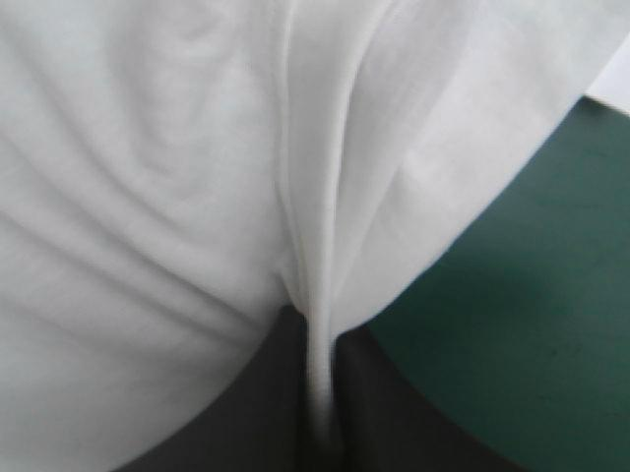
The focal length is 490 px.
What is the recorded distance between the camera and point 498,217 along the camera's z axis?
0.112 metres

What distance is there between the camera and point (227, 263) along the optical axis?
0.379ft

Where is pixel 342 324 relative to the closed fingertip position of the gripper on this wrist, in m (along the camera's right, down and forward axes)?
(0.005, -0.008, -0.015)

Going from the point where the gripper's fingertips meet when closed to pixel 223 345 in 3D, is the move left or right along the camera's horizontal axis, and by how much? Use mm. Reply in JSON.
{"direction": "left", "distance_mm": 23}

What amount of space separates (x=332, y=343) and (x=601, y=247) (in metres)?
0.064

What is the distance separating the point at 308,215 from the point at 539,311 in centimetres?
5.9

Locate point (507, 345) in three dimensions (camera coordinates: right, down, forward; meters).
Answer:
(0.047, 0.032, 0.118)

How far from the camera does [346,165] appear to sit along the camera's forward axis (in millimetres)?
111

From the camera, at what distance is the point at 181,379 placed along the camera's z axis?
12.1 centimetres

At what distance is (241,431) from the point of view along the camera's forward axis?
6.8 centimetres

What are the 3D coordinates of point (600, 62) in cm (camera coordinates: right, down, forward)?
(6.1, -3.2, 10.4)

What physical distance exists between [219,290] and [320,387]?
0.034m

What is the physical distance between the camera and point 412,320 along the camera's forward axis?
4.62 inches

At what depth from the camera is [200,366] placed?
0.395 ft

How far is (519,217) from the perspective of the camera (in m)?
0.112

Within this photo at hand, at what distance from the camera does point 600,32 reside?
0.336 feet

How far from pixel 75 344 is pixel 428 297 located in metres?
0.089

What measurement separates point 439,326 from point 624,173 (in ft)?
0.173

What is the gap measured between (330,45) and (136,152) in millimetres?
51

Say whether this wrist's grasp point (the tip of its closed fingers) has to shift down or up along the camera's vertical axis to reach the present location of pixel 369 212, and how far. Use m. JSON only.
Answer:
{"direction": "up", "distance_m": 0.032}

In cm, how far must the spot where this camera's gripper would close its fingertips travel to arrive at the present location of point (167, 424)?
4.4

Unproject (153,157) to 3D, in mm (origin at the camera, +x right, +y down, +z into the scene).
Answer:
(-37, -13, 113)
